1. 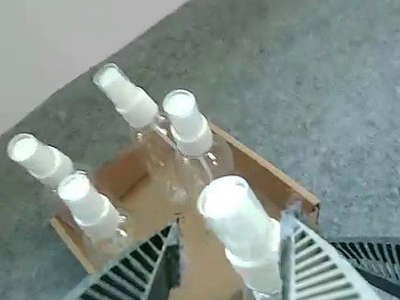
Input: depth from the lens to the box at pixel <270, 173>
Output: 31.8 centimetres.
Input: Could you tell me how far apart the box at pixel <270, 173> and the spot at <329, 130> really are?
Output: My estimate is 9.2 centimetres.
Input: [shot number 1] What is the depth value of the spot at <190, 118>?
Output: It's about 23.2 centimetres away.
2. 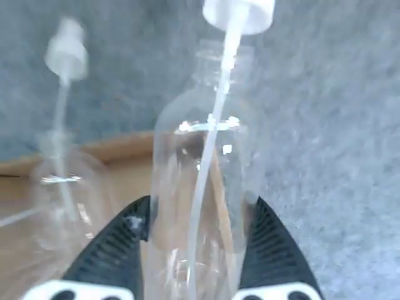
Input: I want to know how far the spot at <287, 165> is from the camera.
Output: 19.4 centimetres, roughly.
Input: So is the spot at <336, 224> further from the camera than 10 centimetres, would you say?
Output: yep
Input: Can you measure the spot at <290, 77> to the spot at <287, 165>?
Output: Close to 6.2 centimetres.
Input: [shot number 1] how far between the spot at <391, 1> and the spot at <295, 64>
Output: I'd say 12.9 centimetres.
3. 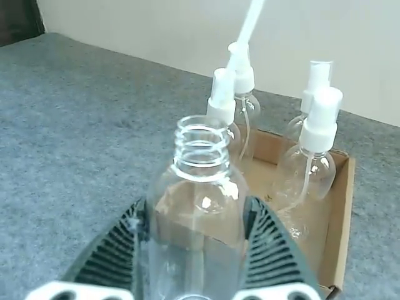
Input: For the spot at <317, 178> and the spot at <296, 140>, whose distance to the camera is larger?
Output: Probably the spot at <296, 140>.
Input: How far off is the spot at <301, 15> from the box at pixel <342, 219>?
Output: Around 30.6 centimetres, point to point.
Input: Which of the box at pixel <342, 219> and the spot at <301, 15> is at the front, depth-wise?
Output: Going with the box at pixel <342, 219>.
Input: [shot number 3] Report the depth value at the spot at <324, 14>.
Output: Estimated at 39.6 centimetres.
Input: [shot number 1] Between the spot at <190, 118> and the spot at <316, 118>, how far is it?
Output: Approximately 19.2 centimetres.
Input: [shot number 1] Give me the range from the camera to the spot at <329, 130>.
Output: About 37.6 centimetres from the camera.
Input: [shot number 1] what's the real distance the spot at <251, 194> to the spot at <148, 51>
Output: My estimate is 39.9 centimetres.
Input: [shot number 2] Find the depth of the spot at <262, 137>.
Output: Depth: 19.6 centimetres.
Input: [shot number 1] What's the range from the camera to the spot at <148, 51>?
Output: 50.2 centimetres from the camera.
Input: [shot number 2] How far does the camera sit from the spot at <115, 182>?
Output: I'd estimate 20.8 centimetres.
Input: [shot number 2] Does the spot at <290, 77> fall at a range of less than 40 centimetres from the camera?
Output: yep
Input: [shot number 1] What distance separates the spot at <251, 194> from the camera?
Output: 13.5 centimetres or so.
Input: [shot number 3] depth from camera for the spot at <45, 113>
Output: About 41.6 centimetres.
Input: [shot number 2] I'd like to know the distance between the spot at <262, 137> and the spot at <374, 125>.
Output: approx 7.3 centimetres
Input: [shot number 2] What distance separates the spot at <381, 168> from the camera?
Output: The spot at <381, 168> sits about 18.6 centimetres away.
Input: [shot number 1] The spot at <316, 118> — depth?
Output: Estimated at 38.7 centimetres.
